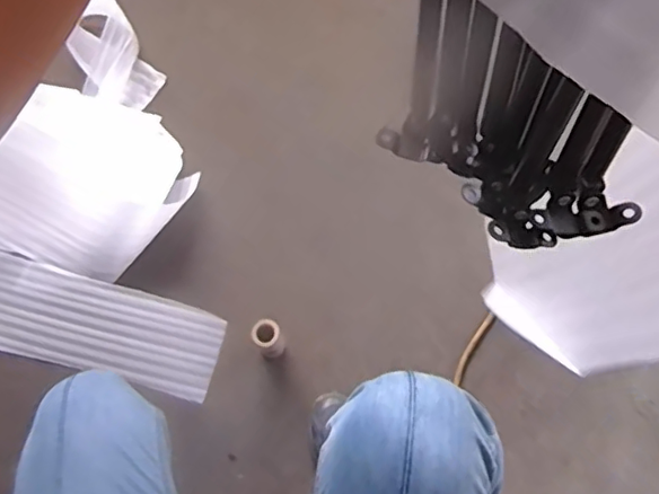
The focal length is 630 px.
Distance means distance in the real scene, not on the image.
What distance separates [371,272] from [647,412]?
16.80 inches

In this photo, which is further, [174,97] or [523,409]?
[174,97]

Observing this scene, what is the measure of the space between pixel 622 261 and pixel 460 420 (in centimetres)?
15.3

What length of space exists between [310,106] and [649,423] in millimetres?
722

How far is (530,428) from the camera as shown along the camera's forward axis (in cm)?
86.6

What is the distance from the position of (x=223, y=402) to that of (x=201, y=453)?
0.073m

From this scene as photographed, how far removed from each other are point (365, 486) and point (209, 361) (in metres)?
0.508

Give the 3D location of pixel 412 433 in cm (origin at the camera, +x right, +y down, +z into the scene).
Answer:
(5.6, 12.6, 42.9)

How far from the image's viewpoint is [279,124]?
1.088 metres

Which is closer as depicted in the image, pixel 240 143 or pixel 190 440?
pixel 190 440

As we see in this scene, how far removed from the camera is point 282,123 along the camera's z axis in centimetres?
109.1

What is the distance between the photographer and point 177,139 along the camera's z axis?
1.002 metres

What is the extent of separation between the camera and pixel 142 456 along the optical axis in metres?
0.656

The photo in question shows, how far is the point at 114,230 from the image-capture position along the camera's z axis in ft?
2.942

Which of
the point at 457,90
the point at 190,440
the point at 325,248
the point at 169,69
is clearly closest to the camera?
the point at 457,90

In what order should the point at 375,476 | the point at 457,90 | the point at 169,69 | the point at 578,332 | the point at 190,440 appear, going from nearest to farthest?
1. the point at 457,90
2. the point at 375,476
3. the point at 578,332
4. the point at 190,440
5. the point at 169,69

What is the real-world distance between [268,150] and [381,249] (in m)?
0.260

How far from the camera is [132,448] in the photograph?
657mm

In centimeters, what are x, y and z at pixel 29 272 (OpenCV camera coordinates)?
(-43.2, 3.7, 91.4)

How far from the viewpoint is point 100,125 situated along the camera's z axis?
37.26 inches

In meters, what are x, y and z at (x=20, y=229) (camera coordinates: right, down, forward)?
(-0.442, -0.025, 0.907)

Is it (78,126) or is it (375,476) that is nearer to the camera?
(375,476)

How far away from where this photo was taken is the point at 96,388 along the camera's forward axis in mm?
688
